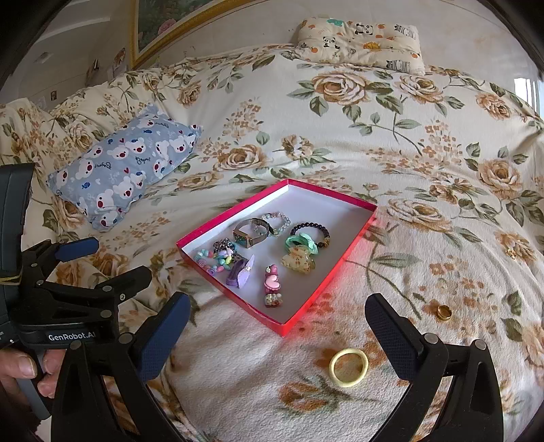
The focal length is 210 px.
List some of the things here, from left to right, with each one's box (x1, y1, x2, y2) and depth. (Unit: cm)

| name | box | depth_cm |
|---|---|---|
| blue pillow | [48, 104, 202, 231] | 44.7 |
| colorful bead bracelet | [194, 249, 230, 276] | 30.0 |
| purple bow hair clip | [226, 255, 254, 288] | 24.9 |
| wristwatch | [233, 218, 275, 249] | 31.1 |
| pink hair clip | [264, 265, 283, 307] | 23.4 |
| green hair tie | [285, 233, 318, 254] | 30.7 |
| gold ring | [437, 304, 452, 321] | 17.9 |

